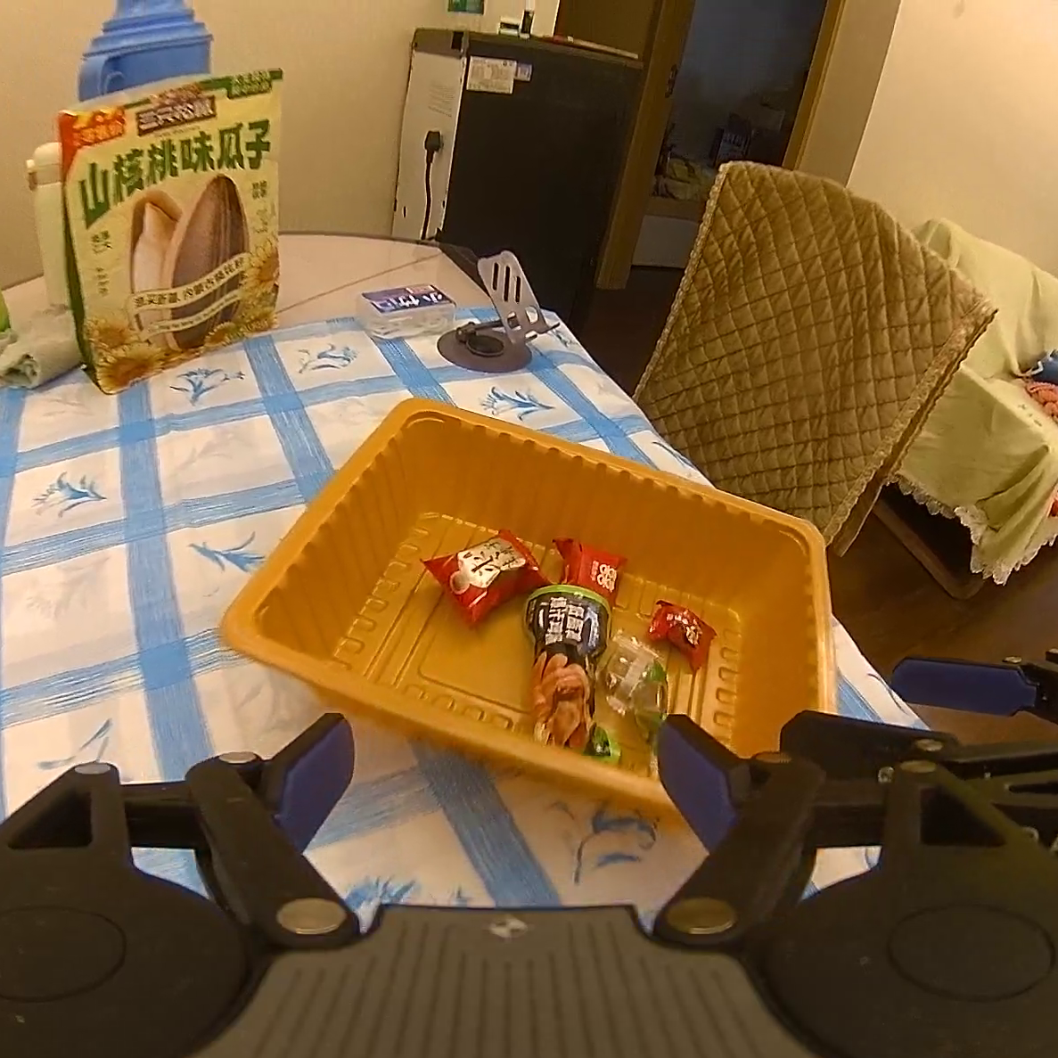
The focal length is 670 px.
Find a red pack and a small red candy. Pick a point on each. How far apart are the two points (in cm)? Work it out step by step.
Red pack: at (496, 569), depth ≈ 35.7 cm
Small red candy: at (680, 625), depth ≈ 36.3 cm
Offset in the image plane ≈ 10.7 cm
Depth offset = 36.3 - 35.7 = 0.6 cm
Distance = sqrt(offset in the image plane^2 + depth offset^2) = sqrt(10.7^2 + 0.6^2) = 10.7 cm
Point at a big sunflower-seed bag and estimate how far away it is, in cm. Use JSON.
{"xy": [169, 175], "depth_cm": 39.4}
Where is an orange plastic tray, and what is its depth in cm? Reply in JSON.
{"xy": [343, 609], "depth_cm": 34.1}
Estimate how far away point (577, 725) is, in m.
0.30
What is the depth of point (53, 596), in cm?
32.7
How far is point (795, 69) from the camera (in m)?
3.04
